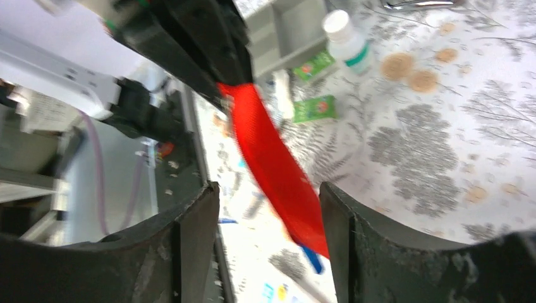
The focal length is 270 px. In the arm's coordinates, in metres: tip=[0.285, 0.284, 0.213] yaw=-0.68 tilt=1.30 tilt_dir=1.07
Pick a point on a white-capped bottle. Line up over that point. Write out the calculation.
White-capped bottle: at (349, 48)
Going straight down, the gripper lands at: (369, 225)
Gap right in the picture ≈ 0.020 m, after correcting for the viewing angle (in raw pixels, the point is left of the landing spot)
Gap up in the picture ≈ 0.193 m
Picture right, in the arm's axes = (cos(yaw), sin(yaw)) = (cos(-0.68), sin(-0.68)) = (0.778, -0.629)
Picture up, in the arm's axes = (-sin(yaw), cos(yaw)) = (0.629, 0.778)
Move = gap right × picture right + gap up × picture up = 0.020 × (0.778, -0.629) + 0.193 × (0.629, 0.778) = (0.137, 0.138) m
Goal = tip + move = (0.285, 0.284) + (0.137, 0.138) = (0.422, 0.422) m
Distance to move = √(0.137² + 0.138²) = 0.194 m
Lined up before the move (within 0.02 m)? 0.194 ≥ 0.02, so no
